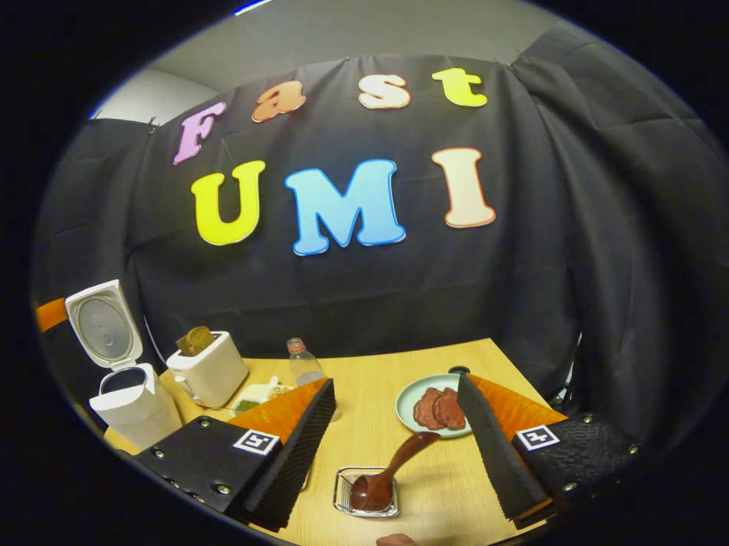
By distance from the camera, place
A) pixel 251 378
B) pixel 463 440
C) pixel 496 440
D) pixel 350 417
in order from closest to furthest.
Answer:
pixel 496 440
pixel 463 440
pixel 350 417
pixel 251 378

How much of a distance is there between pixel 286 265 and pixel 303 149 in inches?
16.57

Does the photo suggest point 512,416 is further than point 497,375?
No

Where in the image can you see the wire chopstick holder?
(345, 494)

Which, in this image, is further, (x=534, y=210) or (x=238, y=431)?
(x=534, y=210)

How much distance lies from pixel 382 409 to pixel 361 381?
12.2cm

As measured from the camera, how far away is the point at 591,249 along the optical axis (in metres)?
0.497

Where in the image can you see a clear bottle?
(302, 363)

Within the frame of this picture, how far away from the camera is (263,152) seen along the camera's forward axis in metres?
0.667

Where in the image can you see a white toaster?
(210, 369)

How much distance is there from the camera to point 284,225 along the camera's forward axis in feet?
2.295

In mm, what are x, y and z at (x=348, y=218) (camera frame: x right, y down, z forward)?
(-49, -175, 680)

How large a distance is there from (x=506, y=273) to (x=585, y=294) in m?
0.303

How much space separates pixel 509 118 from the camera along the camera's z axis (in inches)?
22.19

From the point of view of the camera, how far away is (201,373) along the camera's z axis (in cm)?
40.5

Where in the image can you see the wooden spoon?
(392, 469)

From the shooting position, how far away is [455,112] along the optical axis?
1.974 ft

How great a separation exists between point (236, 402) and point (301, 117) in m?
0.965

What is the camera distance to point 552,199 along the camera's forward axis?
0.579 m

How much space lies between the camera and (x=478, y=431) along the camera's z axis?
3.40 inches

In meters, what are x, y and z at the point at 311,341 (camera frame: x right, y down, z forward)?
(-0.175, 0.250, 0.750)
